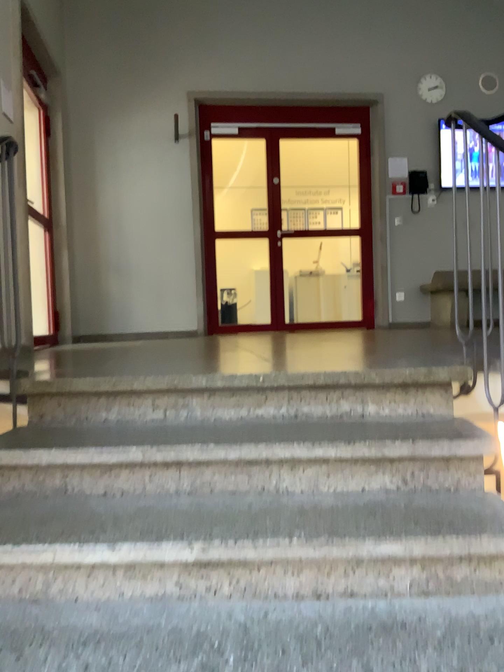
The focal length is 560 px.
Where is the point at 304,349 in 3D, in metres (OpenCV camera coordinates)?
(0.24, 0.09, 2.51)

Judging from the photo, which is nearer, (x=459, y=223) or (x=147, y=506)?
(x=147, y=506)

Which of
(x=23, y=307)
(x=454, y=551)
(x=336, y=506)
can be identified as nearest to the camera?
(x=454, y=551)

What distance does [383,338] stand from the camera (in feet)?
8.32

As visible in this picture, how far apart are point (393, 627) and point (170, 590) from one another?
545mm

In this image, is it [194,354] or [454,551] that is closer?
[454,551]

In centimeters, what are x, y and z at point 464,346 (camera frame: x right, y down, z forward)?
(80, 7, 211)

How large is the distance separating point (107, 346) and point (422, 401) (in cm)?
172

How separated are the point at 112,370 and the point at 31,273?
1.72 ft

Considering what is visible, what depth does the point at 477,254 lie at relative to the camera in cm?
194

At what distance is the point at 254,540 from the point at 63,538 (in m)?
0.49

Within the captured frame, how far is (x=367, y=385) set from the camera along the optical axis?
6.59ft

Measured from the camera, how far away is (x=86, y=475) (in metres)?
1.75

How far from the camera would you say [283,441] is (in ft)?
5.90

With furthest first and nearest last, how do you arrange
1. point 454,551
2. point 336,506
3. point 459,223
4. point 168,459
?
point 459,223 → point 168,459 → point 336,506 → point 454,551

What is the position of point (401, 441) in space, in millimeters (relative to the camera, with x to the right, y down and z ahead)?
(472, 352, 1763)

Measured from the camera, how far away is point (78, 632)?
127 centimetres

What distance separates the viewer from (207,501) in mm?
1622

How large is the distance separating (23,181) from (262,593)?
1.83 meters

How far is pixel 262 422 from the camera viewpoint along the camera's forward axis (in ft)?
6.39

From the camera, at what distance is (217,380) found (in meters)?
2.00

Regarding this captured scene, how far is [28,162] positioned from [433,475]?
2.89m

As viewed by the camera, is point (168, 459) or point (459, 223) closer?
point (168, 459)
